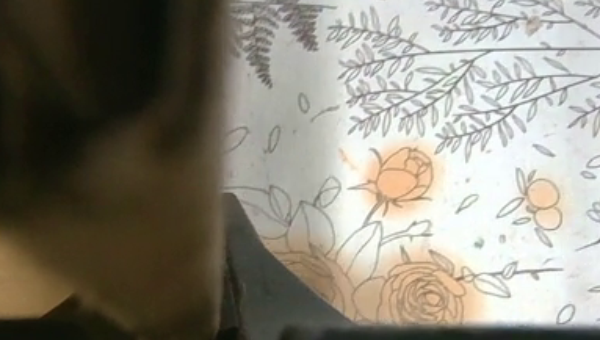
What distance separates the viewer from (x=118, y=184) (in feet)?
0.613

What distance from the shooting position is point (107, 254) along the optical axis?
18.5 cm

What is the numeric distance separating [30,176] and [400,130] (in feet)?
0.383

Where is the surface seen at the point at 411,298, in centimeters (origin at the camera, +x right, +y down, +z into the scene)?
(3.4, 4.0, 22.2)

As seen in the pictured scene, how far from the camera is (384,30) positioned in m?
0.228

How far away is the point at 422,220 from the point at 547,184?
0.138 feet

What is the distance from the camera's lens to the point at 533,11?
235 millimetres

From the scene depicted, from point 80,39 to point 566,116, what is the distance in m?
0.157

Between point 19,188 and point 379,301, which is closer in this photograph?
point 19,188

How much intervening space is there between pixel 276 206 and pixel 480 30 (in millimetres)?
90

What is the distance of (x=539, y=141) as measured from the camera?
9.09 inches

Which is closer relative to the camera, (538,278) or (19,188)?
(19,188)

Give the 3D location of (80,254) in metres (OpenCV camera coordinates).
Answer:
(-0.061, 0.024, 0.185)

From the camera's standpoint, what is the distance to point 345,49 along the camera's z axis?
22.6cm

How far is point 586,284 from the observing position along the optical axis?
0.228 meters

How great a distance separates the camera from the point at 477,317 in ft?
0.733

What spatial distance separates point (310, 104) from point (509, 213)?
7.2 cm

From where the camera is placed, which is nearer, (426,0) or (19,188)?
(19,188)

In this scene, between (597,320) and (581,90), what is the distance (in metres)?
0.073

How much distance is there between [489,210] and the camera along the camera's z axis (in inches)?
8.93

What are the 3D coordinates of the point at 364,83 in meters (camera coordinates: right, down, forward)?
(0.020, -0.029, 0.226)
